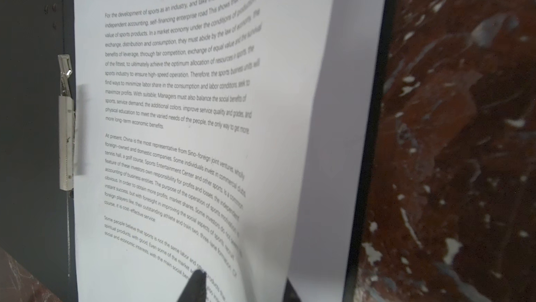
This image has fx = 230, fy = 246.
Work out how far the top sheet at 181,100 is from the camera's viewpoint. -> 14.8cm
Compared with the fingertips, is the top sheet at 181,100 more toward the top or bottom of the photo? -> top
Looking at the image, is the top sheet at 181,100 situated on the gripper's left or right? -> left
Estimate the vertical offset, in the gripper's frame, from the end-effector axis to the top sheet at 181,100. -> 4.5cm up
